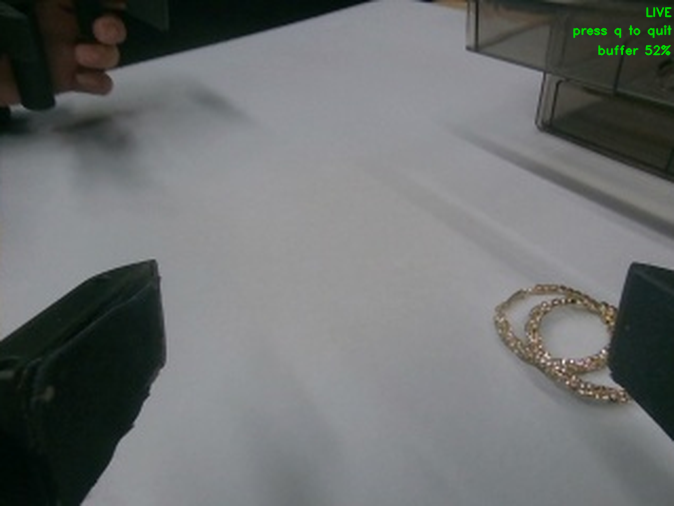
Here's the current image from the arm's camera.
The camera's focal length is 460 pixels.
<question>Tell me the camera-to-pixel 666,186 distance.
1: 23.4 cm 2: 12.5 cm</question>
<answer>1</answer>
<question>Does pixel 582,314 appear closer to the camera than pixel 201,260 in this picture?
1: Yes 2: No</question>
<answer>1</answer>
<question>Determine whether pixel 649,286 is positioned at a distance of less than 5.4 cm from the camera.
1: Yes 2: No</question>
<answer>2</answer>
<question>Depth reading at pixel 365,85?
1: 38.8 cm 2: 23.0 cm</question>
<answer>1</answer>
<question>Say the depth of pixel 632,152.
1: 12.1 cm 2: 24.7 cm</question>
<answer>2</answer>
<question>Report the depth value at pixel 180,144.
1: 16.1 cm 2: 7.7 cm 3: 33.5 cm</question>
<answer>3</answer>
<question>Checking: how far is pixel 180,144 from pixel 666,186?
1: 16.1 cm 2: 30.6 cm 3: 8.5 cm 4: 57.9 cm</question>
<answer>2</answer>
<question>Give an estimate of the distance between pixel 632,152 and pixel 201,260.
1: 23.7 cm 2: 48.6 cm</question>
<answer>1</answer>
